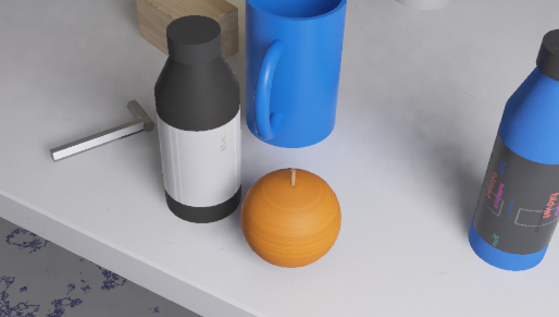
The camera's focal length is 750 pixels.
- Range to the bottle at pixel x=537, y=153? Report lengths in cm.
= 39.8
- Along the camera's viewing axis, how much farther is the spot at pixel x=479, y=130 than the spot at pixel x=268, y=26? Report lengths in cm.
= 8.0
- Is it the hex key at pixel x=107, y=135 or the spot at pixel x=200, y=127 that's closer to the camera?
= spot at pixel x=200, y=127
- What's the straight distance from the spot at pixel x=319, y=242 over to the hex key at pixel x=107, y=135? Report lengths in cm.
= 18.9
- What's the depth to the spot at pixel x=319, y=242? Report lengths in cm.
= 42.6
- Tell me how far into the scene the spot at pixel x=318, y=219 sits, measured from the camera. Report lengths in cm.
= 42.2
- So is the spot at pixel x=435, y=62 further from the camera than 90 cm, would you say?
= nope
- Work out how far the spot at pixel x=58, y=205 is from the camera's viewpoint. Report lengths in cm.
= 48.9
